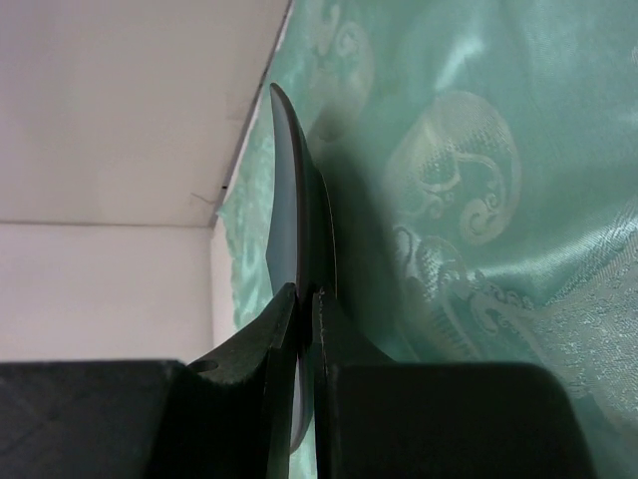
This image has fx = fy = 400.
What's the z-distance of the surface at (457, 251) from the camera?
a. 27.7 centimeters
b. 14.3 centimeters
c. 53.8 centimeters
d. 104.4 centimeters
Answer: b
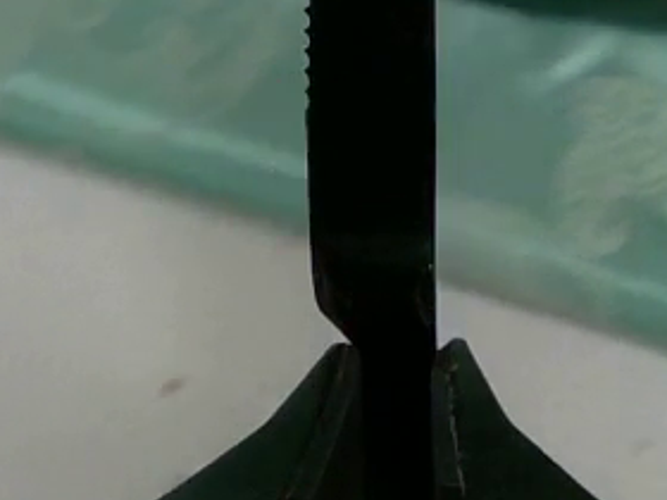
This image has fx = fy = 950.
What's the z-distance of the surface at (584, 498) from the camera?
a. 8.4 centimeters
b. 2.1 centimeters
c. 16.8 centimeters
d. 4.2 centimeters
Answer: a
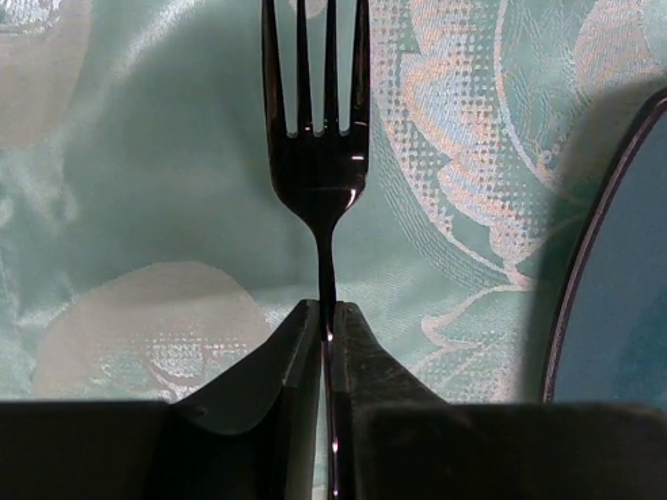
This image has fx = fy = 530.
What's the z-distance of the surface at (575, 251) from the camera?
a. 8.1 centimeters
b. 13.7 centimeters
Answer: b
